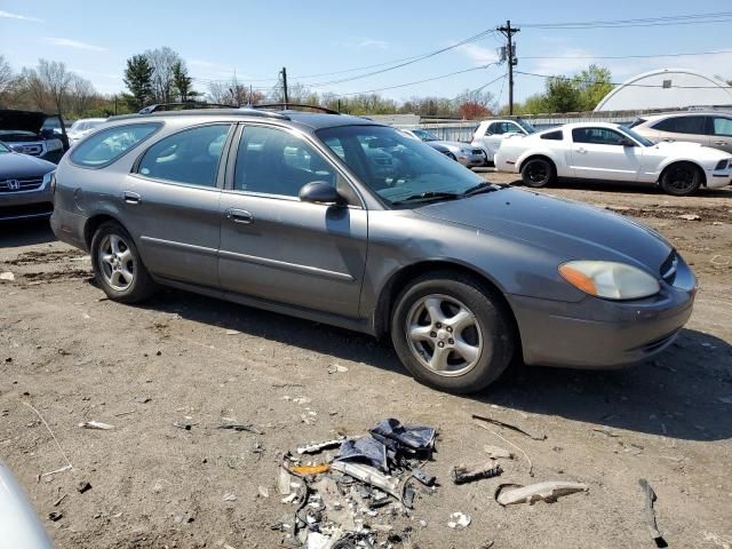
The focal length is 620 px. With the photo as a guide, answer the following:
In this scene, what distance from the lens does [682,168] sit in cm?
1279

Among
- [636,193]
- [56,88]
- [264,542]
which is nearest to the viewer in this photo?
[264,542]

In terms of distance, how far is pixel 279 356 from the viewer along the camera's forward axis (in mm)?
4363

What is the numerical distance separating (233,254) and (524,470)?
2.53 meters

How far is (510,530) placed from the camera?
8.41 feet

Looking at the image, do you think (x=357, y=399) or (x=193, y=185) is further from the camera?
(x=193, y=185)

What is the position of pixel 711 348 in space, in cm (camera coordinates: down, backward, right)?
(53, -445, 250)

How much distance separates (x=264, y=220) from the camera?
427 cm

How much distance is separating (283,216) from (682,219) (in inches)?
314

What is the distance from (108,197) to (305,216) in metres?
2.10

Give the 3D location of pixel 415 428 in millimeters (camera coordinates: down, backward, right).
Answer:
(824, -3301, 267)

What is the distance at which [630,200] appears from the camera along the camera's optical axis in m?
12.2

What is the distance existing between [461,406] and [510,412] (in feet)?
0.93

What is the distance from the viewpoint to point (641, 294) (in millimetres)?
3383

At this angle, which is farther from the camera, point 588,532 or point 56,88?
point 56,88

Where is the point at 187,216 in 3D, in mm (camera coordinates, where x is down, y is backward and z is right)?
(-439, -4684, -1361)

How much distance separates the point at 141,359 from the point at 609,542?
3.17 metres

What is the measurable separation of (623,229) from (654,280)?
0.61 m

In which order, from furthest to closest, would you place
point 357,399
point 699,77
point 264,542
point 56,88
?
point 56,88, point 699,77, point 357,399, point 264,542

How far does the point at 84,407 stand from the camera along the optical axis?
11.9ft

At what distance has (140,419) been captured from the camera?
347 cm

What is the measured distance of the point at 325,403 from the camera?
3668mm

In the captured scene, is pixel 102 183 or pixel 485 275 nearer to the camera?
pixel 485 275
